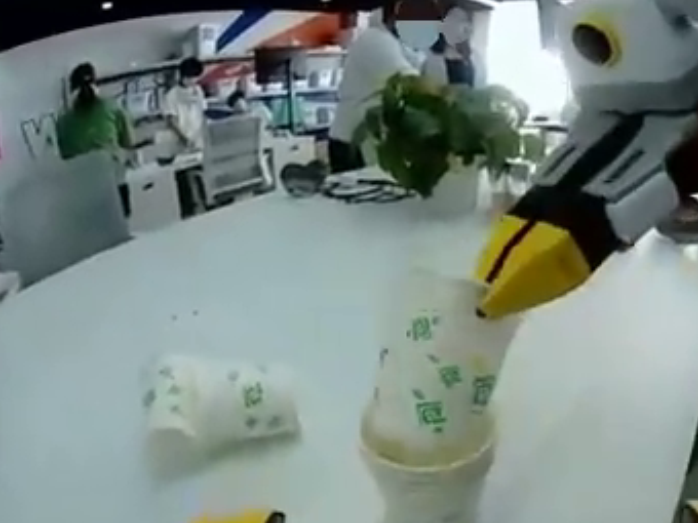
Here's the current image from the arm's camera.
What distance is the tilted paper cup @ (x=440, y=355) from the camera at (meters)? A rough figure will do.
The camera is 0.18 m from the tilted paper cup @ (x=440, y=355).

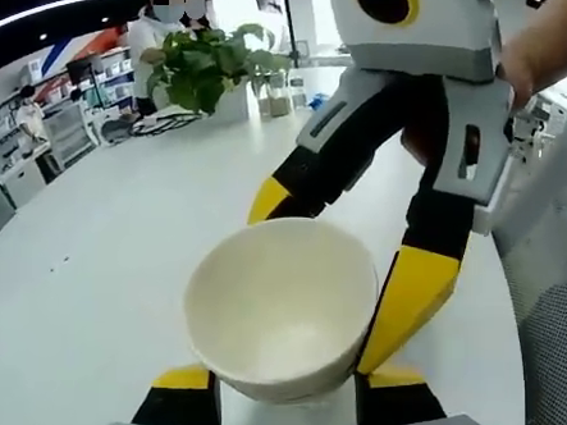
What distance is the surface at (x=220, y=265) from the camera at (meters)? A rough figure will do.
The camera is 0.11 m from the surface at (x=220, y=265).

